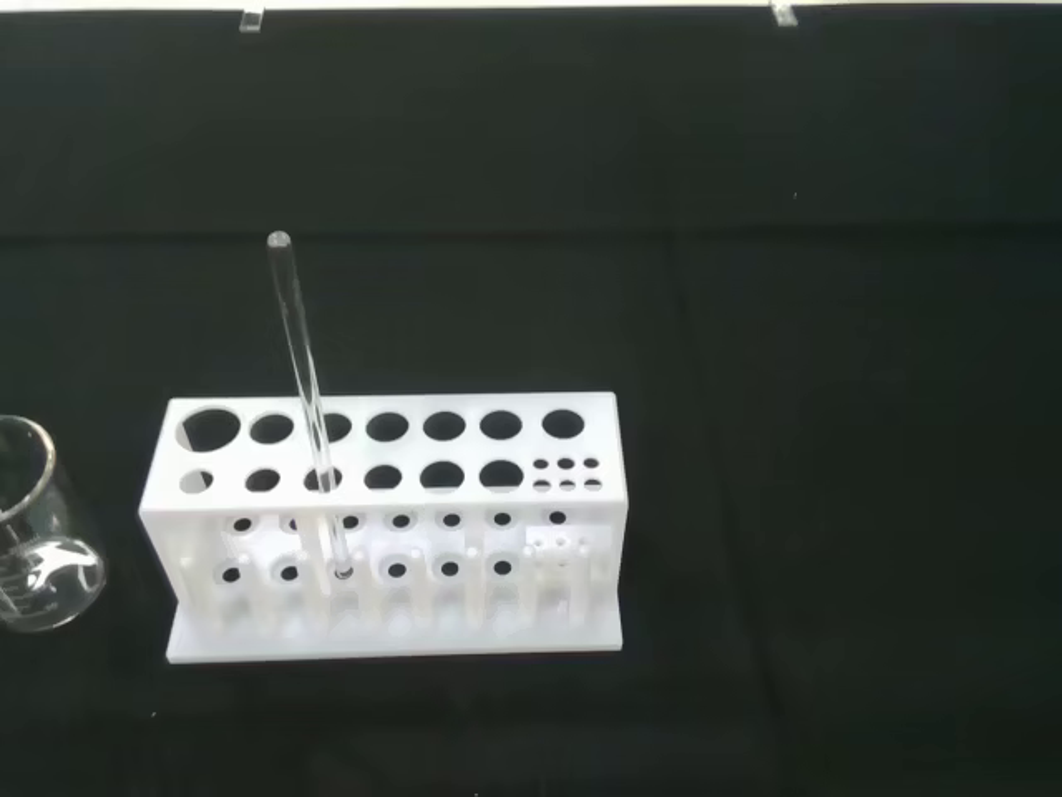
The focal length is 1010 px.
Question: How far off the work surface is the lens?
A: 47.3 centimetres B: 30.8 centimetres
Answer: A

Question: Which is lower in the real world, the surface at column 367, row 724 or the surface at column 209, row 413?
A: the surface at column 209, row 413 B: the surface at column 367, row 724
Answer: B

